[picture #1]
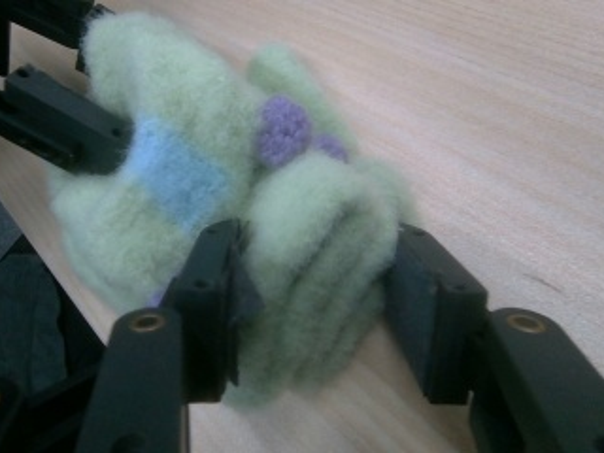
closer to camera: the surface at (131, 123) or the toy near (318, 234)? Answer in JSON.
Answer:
{"value": "toy near (318, 234)"}
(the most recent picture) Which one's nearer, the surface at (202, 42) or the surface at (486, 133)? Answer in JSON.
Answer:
{"value": "surface at (486, 133)"}
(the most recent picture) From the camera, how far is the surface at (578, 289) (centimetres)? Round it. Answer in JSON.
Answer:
{"value_cm": 10}
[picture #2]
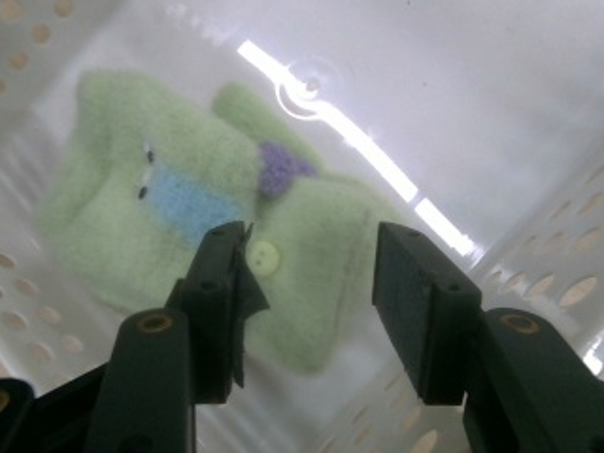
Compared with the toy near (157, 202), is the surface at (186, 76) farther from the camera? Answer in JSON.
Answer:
{"value": true}
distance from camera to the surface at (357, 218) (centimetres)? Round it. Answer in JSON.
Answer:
{"value_cm": 12}
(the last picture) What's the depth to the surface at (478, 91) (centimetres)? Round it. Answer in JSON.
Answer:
{"value_cm": 16}
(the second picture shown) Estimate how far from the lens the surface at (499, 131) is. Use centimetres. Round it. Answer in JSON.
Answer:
{"value_cm": 16}
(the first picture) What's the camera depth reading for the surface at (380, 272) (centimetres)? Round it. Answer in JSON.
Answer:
{"value_cm": 9}
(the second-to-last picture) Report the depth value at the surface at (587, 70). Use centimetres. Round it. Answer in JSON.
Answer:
{"value_cm": 12}
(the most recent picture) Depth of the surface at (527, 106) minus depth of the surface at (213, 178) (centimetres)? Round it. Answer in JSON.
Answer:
{"value_cm": 4}
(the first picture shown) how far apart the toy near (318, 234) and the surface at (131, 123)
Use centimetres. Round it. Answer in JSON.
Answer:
{"value_cm": 6}
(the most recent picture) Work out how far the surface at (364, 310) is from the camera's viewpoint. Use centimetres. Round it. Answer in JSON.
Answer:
{"value_cm": 16}
